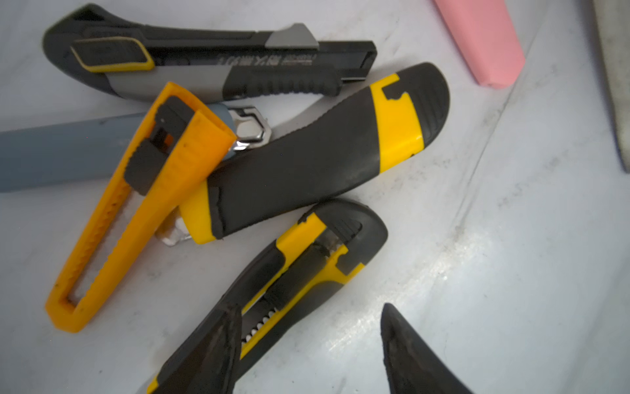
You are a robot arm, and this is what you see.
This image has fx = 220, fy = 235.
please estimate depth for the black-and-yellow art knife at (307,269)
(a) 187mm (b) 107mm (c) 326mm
(b)
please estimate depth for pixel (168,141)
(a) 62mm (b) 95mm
(b)
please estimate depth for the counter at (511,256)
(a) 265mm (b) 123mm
(b)
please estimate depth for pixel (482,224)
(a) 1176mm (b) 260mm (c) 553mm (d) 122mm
(d)
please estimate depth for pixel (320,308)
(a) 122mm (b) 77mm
(a)
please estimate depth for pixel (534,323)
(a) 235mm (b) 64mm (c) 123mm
(c)
